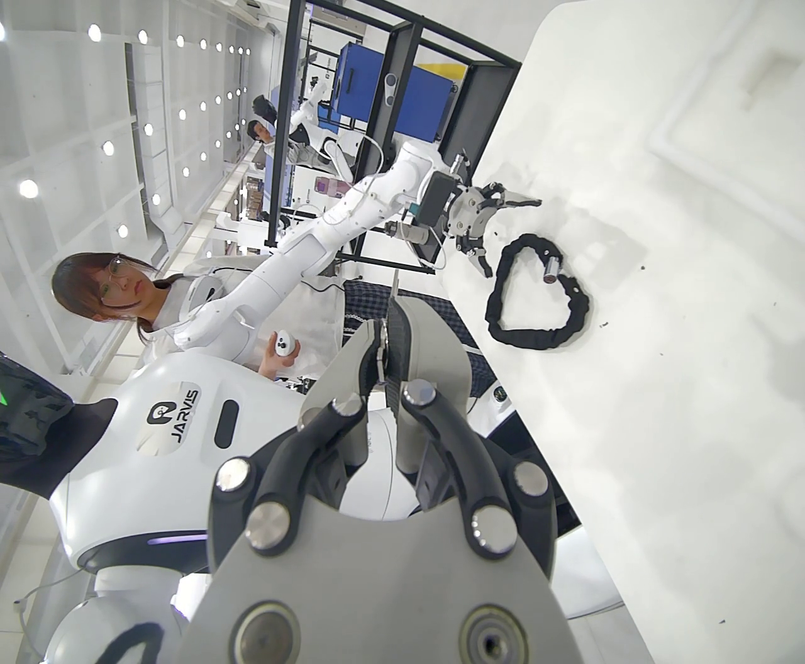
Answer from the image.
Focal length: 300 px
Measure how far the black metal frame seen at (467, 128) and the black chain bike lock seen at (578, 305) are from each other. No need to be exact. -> 108 cm.
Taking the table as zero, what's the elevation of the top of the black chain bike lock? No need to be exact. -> 2 cm.
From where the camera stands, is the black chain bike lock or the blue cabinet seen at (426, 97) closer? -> The black chain bike lock.
